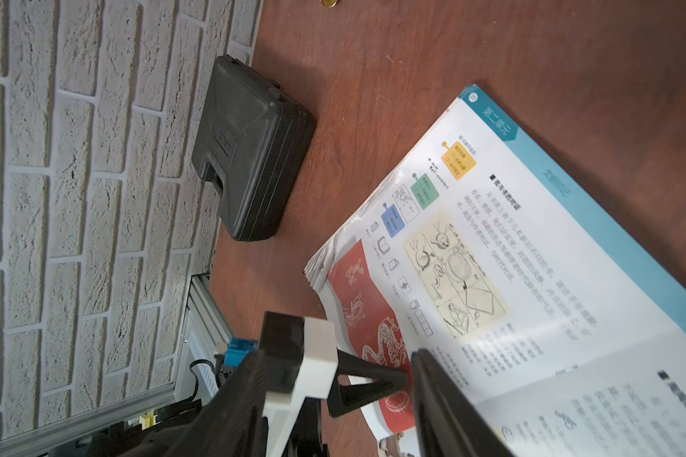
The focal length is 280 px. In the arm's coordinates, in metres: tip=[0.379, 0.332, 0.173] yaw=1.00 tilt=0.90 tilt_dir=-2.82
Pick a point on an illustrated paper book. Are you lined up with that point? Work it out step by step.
Illustrated paper book: at (481, 266)
Spot straight below the gripper: (496, 290)
Offset right in the picture ≈ -0.011 m
Offset up in the picture ≈ 0.015 m
Picture right, in the arm's axes = (cos(yaw), sin(yaw)) = (cos(1.00), sin(1.00)) = (0.540, 0.841)
Picture up, in the arm's axes = (-sin(yaw), cos(yaw)) = (-0.841, 0.540)
Move = offset right × picture right + offset up × picture up = -0.011 × (0.540, 0.841) + 0.015 × (-0.841, 0.540) = (-0.019, -0.001) m
Goal = tip + move = (0.379, 0.332) + (-0.019, -0.001) = (0.360, 0.331) m
Length of the move = √((-0.019)² + (-0.001)²) = 0.019 m
Lined up (within 0.02 m)? 0.019 < 0.02, so yes
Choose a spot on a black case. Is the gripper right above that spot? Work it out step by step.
Black case: at (255, 130)
Spot straight below the gripper: (496, 290)
Offset right in the picture ≈ -0.255 m
Offset up in the picture ≈ 0.151 m
Picture right, in the arm's axes = (cos(yaw), sin(yaw)) = (cos(1.00), sin(1.00)) = (0.540, 0.841)
Picture up, in the arm's axes = (-sin(yaw), cos(yaw)) = (-0.841, 0.540)
Move = offset right × picture right + offset up × picture up = -0.255 × (0.540, 0.841) + 0.151 × (-0.841, 0.540) = (-0.265, -0.133) m
Goal = tip + move = (0.379, 0.332) + (-0.265, -0.133) = (0.114, 0.199) m
Length of the move = √((-0.265)² + (-0.133)²) = 0.297 m
Lined up (within 0.02 m)? 0.297 ≥ 0.02, so no
